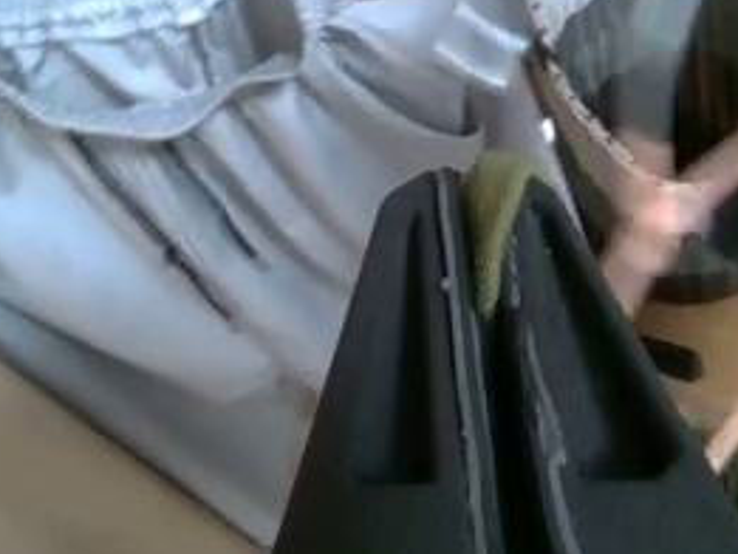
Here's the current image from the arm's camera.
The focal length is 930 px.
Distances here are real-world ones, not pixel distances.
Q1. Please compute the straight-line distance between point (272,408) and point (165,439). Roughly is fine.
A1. 13 cm

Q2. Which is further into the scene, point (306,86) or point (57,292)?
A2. point (57,292)

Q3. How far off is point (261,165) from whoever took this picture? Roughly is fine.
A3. 60 cm

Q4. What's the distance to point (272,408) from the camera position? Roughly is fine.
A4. 97 cm

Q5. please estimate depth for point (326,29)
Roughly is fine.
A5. 51 cm

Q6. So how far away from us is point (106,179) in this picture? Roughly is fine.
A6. 60 cm

